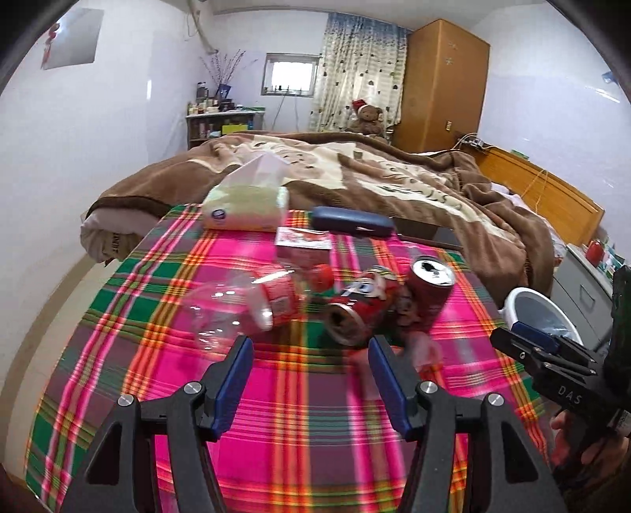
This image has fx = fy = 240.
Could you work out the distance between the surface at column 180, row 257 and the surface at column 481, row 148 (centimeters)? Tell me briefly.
Close to 209 centimeters.
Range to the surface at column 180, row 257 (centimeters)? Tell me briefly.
Depth: 31 centimeters.
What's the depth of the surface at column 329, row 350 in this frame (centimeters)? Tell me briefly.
The camera is 23 centimeters from the surface at column 329, row 350.
